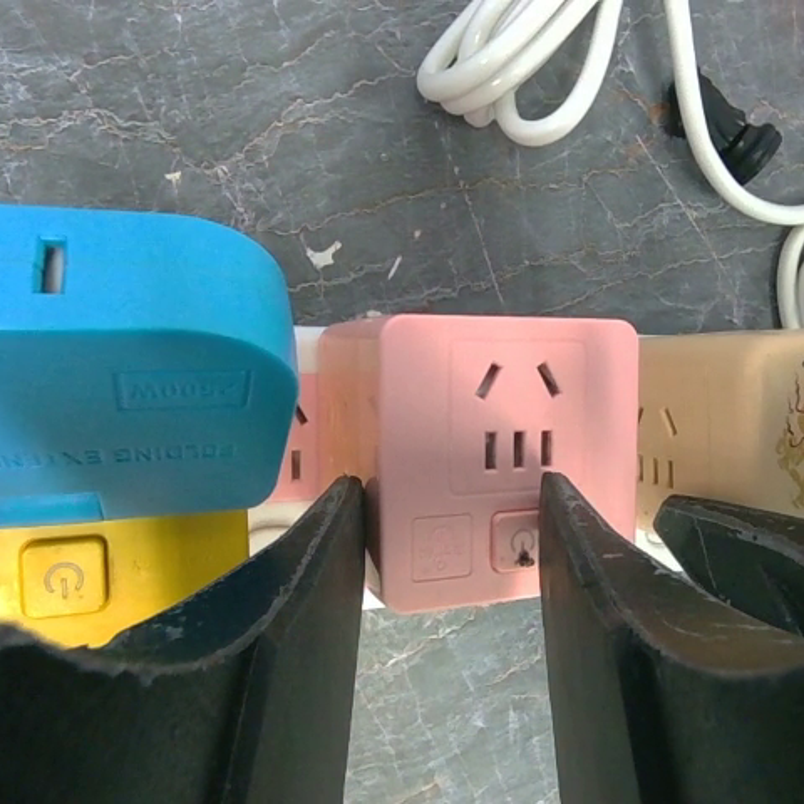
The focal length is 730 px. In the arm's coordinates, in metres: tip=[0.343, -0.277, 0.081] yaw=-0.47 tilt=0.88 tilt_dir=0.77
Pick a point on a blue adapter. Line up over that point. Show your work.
Blue adapter: at (17, 364)
Going straight down, the gripper lands at: (450, 495)
Gap right in the picture ≈ -0.067 m
Gap up in the picture ≈ 0.028 m
Picture right, in the arm's axes = (cos(yaw), sin(yaw)) = (cos(-0.47), sin(-0.47)) = (0.892, -0.453)
Picture up, in the arm's axes = (-sin(yaw), cos(yaw)) = (0.453, 0.892)
Move = gap right * picture right + gap up * picture up = -0.067 * (0.892, -0.453) + 0.028 * (0.453, 0.892) = (-0.047, 0.055) m
Target = tip + move = (0.343, -0.277) + (-0.047, 0.055) = (0.296, -0.222) m
Distance to move = sqrt((-0.047)^2 + 0.055^2) = 0.072 m
Lined up to begin with (within 0.02 m)? 0.072 >= 0.02, so no
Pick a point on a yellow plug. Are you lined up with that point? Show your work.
Yellow plug: at (71, 582)
Going straight down, the gripper lands at: (450, 495)
Gap right in the picture ≈ -0.069 m
Gap up in the picture ≈ -0.008 m
Picture right, in the arm's axes = (cos(yaw), sin(yaw)) = (cos(-0.47), sin(-0.47)) = (0.892, -0.453)
Picture up, in the arm's axes = (-sin(yaw), cos(yaw)) = (0.453, 0.892)
Move = gap right * picture right + gap up * picture up = -0.069 * (0.892, -0.453) + (-0.008) * (0.453, 0.892) = (-0.065, 0.024) m
Target = tip + move = (0.343, -0.277) + (-0.065, 0.024) = (0.278, -0.253) m
Distance to move = sqrt((-0.065)^2 + 0.024^2) = 0.069 m
Lined up (within 0.02 m)? 0.069 >= 0.02, so no
